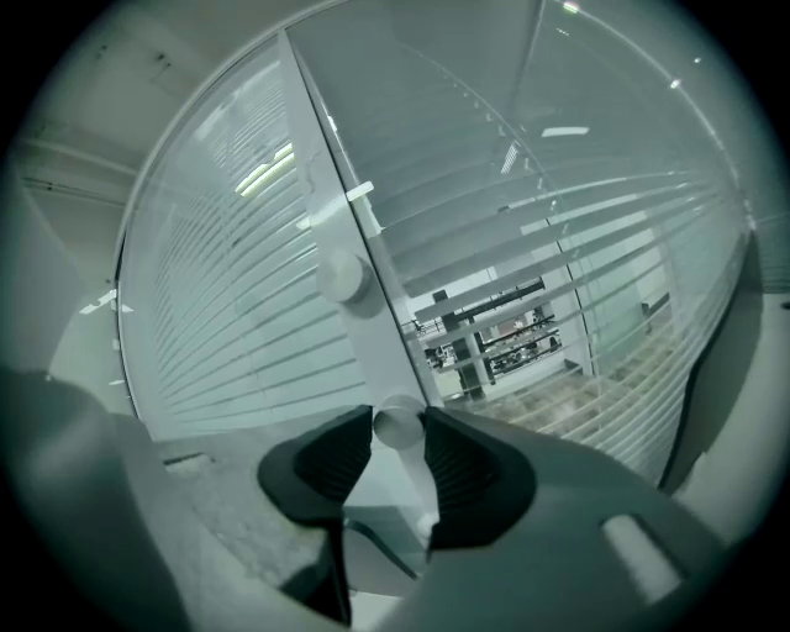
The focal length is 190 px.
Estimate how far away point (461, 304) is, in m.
0.132
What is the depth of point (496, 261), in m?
0.124
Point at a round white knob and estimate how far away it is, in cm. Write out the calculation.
Location: (343, 275)
Edges: (337, 301), (349, 251)
Span in pixels = sqrt((349 - 337)^2 + (301 - 251)^2) = 51 px
Actual span ≈ 2.9 cm
Distance = focal length * actual span / span in pixels = 190 * 2.9 / 51 = 10.8 cm
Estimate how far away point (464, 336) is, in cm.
13.3
